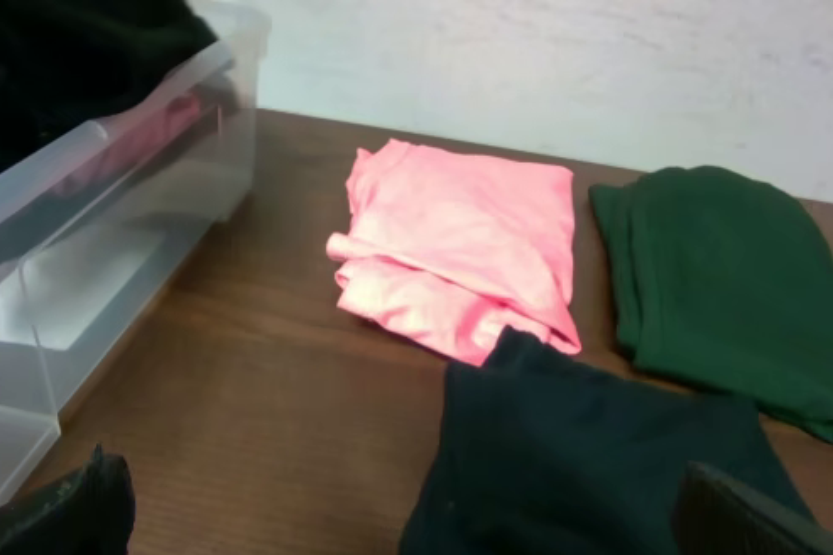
The separation between the fingertips and the black garment at pixel (x=536, y=532) measures 5.9in.
The separation between the fingertips and the green garment at pixel (x=735, y=313) measures 12.7in.
